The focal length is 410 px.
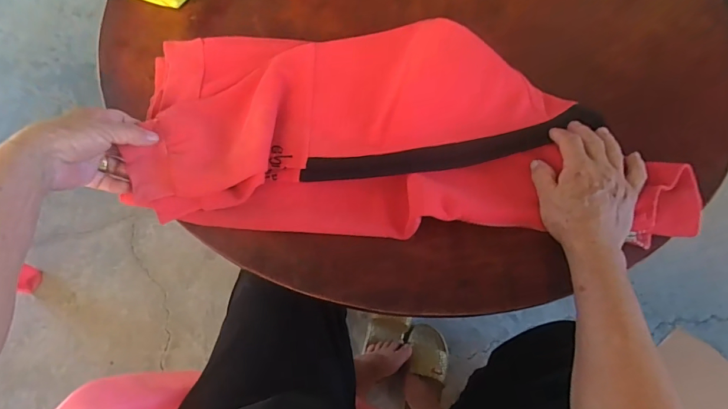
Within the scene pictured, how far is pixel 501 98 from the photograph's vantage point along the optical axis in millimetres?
471

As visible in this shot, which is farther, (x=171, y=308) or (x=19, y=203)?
(x=171, y=308)

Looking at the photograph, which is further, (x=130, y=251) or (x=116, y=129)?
(x=130, y=251)

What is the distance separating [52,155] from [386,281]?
0.317 metres

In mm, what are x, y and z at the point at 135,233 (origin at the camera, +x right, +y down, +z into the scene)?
(-579, 75, 1023)

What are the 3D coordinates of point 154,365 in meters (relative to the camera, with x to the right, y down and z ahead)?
(-0.460, 0.353, 0.875)

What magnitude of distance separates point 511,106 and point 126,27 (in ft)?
1.662

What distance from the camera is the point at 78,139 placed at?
0.353m

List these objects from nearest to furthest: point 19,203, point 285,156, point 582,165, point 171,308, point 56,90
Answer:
point 19,203, point 582,165, point 285,156, point 171,308, point 56,90

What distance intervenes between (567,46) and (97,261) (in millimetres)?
1074

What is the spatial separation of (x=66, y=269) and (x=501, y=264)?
103.3cm

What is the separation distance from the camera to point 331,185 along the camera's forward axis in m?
0.445

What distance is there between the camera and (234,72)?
19.54 inches

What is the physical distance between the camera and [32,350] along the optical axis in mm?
890

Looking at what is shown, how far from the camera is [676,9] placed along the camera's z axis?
60.7 cm

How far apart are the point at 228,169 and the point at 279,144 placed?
0.217 ft

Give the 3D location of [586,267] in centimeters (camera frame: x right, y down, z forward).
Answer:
(19.6, 5.7, 37.4)

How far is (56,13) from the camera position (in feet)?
4.689

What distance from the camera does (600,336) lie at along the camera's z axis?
0.342 meters

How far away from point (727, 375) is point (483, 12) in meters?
0.623

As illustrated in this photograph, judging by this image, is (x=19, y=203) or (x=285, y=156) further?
(x=285, y=156)

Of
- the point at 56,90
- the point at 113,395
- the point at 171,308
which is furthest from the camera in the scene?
the point at 56,90

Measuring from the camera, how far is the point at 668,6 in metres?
0.610
